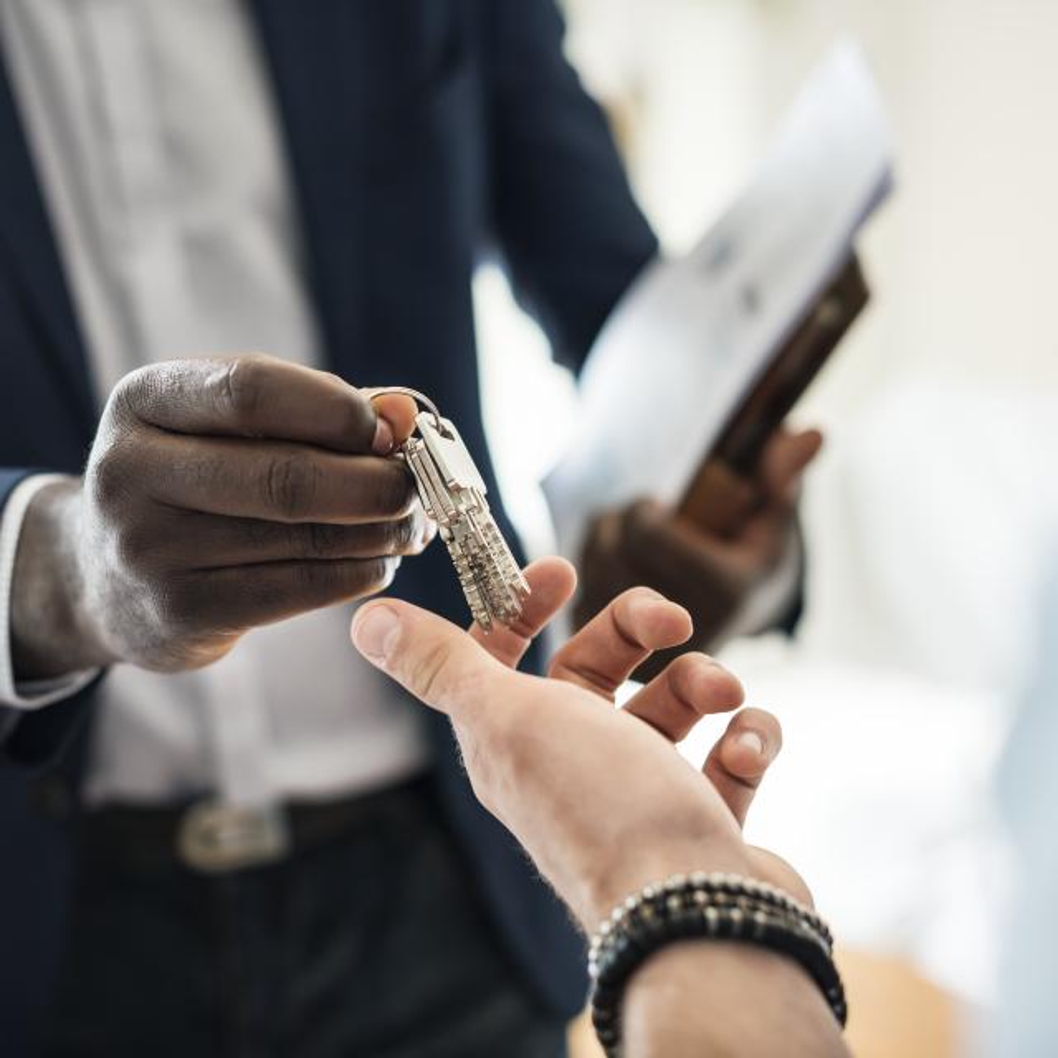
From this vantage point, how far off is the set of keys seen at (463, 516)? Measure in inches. 20.9
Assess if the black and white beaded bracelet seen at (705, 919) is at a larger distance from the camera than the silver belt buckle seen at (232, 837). Nope
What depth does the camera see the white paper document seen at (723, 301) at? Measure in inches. 31.7
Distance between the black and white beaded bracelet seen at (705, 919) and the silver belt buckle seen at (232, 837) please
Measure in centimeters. 44.3
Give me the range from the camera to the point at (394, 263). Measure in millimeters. 852
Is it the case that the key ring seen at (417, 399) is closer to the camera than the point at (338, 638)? Yep
